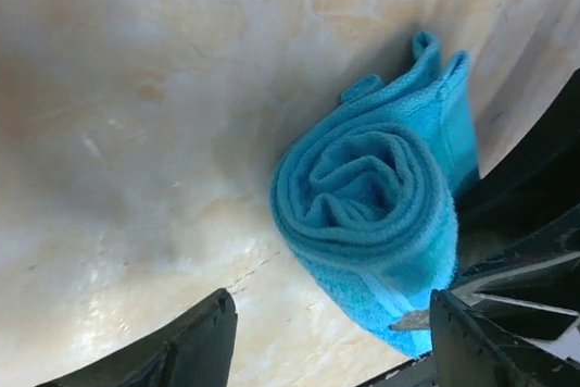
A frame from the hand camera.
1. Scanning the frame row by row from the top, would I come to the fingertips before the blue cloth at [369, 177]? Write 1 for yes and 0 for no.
0.
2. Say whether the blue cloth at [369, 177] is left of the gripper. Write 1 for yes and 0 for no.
0
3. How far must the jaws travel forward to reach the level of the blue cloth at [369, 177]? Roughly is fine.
Around 3 centimetres to go.
